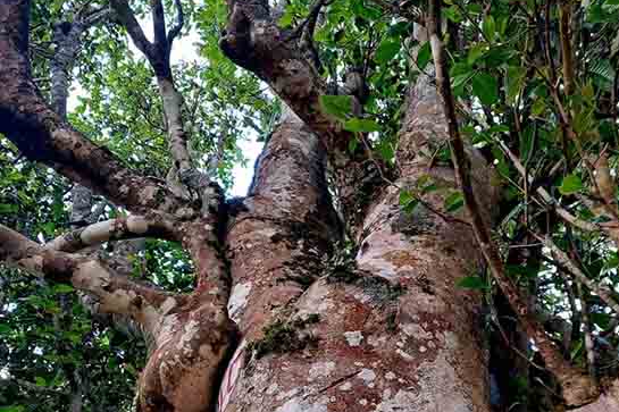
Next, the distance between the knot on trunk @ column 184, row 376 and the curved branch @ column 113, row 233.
Estimated: 1.00 metres.
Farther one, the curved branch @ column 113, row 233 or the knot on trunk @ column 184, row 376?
Farther: the curved branch
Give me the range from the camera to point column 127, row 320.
Point column 127, row 320 sits about 3.28 metres away.
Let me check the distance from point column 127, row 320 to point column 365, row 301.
Close to 1.07 metres.
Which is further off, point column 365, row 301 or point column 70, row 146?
That's point column 70, row 146.
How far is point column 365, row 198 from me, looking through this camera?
That's 3.47 metres.
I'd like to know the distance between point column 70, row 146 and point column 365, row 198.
About 1.18 metres.
